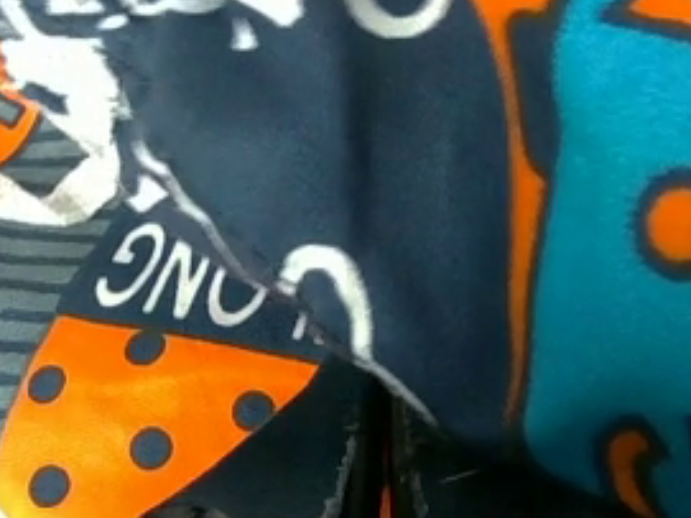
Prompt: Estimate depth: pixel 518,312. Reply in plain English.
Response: 108 millimeters.

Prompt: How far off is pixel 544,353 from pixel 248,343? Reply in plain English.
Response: Around 52 millimeters.

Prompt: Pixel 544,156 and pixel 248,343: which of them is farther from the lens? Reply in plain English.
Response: I'd go with pixel 248,343.

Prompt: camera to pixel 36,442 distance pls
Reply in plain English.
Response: Somewhere near 145 millimeters.

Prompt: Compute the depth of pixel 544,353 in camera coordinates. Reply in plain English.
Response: It's roughly 107 millimeters from the lens.

